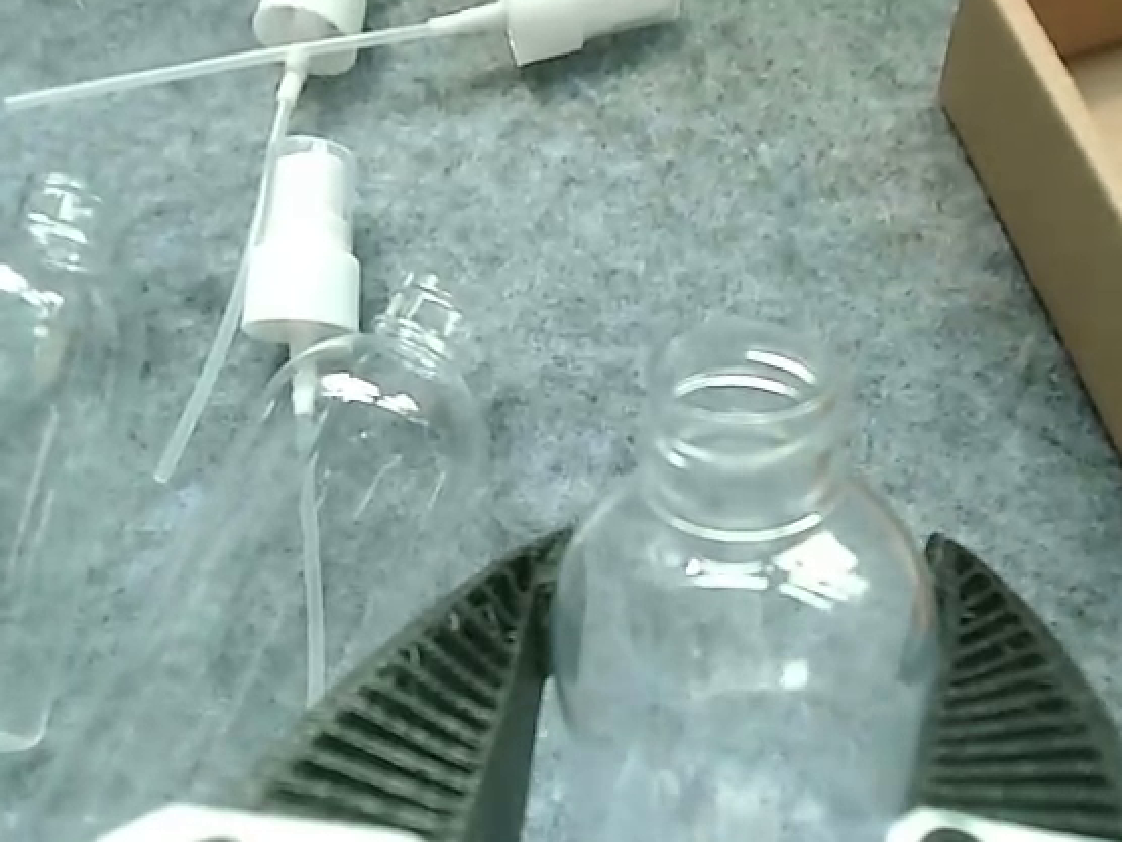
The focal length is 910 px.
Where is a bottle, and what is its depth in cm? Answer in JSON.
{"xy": [69, 356], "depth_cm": 19.7}
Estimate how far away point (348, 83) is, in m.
0.223
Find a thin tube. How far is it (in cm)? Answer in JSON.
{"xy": [487, 17], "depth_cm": 20.9}
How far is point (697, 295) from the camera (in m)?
0.197
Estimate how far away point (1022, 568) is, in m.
0.172
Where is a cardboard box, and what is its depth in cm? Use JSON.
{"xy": [1118, 77], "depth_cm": 20.7}
